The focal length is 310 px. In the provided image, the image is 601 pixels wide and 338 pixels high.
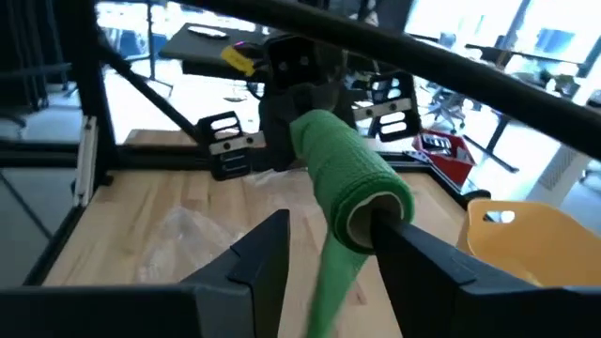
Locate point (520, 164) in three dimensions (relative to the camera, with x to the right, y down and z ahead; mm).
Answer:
(2162, -68, 3043)

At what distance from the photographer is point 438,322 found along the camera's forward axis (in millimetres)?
65

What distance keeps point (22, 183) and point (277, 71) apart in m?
0.536

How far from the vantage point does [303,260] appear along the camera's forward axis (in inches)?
18.33

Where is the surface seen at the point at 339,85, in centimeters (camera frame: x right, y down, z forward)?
(2.5, -6.4, 22.6)

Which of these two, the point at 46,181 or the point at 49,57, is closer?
the point at 46,181

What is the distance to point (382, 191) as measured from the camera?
9.7 cm

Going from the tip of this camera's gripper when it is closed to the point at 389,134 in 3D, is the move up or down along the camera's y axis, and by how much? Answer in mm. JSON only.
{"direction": "up", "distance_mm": 49}

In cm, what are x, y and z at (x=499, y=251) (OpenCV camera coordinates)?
(33.2, 13.7, 52.0)

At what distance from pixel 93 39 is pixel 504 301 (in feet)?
1.962

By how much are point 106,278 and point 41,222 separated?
16.2 cm

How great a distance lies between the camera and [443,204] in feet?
2.190

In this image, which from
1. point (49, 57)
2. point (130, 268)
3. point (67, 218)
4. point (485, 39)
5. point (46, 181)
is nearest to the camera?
point (130, 268)

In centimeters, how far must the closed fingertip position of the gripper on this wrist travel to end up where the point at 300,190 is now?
51.3

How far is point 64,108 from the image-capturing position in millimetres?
2427

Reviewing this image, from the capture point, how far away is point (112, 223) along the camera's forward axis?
0.466m

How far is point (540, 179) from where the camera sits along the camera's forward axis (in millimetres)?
2004

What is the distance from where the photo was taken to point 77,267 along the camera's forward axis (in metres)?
0.393

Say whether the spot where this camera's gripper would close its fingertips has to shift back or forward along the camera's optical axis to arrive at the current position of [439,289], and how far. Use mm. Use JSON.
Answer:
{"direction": "back", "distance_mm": 45}

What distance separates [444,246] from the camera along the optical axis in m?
0.076

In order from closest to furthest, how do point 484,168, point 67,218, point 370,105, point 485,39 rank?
1. point 370,105
2. point 67,218
3. point 484,168
4. point 485,39

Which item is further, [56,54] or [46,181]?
[56,54]

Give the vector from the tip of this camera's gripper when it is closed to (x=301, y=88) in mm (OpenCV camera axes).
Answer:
(-14, -84, 131)

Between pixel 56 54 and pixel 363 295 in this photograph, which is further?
pixel 56 54

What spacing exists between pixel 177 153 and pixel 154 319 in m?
0.655

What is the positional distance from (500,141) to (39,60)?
4.448 meters

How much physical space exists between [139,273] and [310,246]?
9.70 inches
